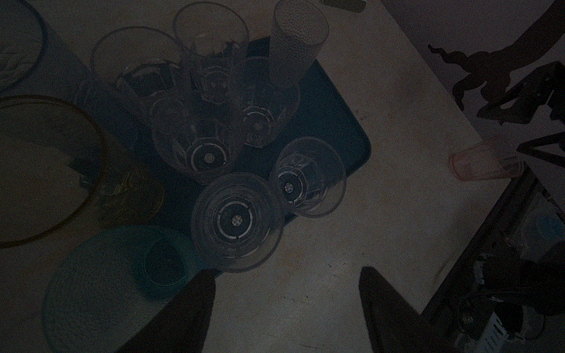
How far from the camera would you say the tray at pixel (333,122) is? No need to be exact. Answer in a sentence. From where the picture was taken, the tray at pixel (333,122) is about 354 millimeters away.
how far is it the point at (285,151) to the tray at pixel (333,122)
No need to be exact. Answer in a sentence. The distance of the point at (285,151) from the tray at pixel (333,122) is about 177 millimeters.
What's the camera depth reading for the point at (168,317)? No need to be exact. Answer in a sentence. From the look of it, the point at (168,317) is 66 millimeters from the camera.
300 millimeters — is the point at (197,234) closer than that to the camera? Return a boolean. True
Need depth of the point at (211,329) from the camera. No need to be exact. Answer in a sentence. From the viewpoint of this photo, the point at (211,329) is 228 millimeters away.
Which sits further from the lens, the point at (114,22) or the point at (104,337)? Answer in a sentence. Of the point at (104,337) and the point at (114,22), the one with the larger depth is the point at (114,22).
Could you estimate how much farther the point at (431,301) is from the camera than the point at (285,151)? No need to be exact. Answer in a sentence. From the viewpoint, the point at (431,301) is farther than the point at (285,151) by approximately 103 millimeters.
